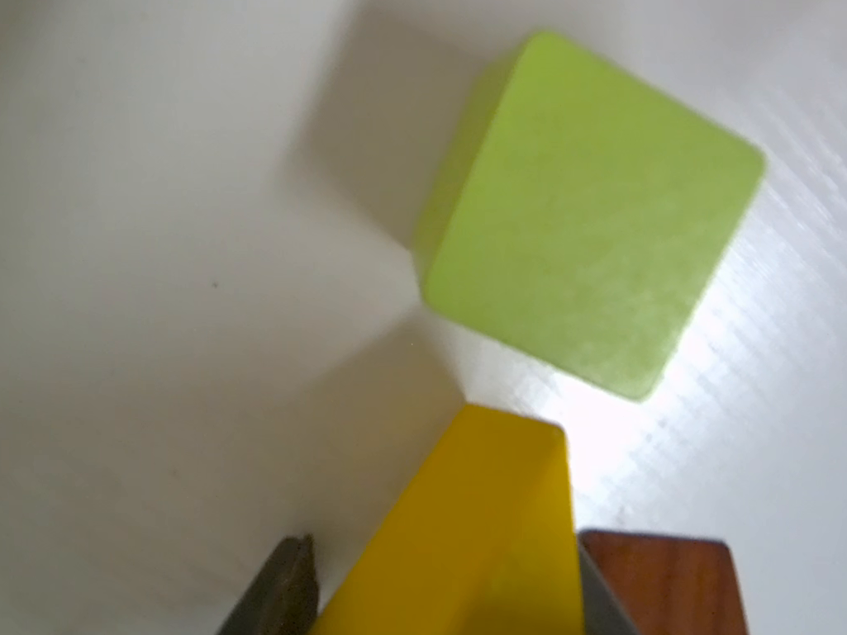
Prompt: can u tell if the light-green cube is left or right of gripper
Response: Right, judging by the image.

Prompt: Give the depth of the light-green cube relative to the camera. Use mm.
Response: Its depth is about 57 millimeters.

